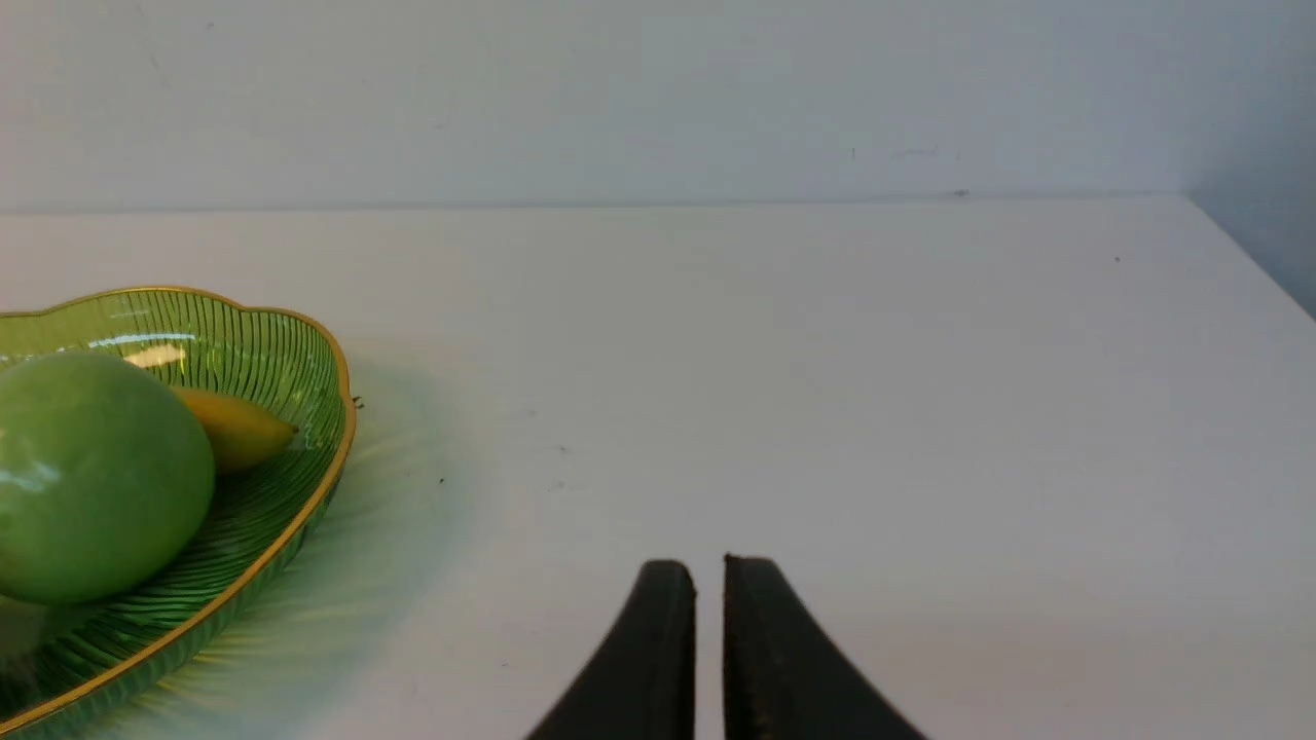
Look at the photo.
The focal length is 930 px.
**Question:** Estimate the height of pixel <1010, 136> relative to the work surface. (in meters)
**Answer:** About 0.038 meters.

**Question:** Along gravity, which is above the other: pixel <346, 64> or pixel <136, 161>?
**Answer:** Pixel <346, 64>.

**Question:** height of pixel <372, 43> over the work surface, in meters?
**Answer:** About 0.100 meters.

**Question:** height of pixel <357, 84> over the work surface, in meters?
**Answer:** About 0.077 meters.

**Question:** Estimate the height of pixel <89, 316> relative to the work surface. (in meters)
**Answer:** About 0.034 meters.

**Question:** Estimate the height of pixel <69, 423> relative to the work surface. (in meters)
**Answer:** About 0.078 meters.

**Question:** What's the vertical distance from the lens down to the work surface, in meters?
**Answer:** About 0.239 meters.

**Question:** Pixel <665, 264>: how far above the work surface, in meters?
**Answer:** About 0.000 meters.

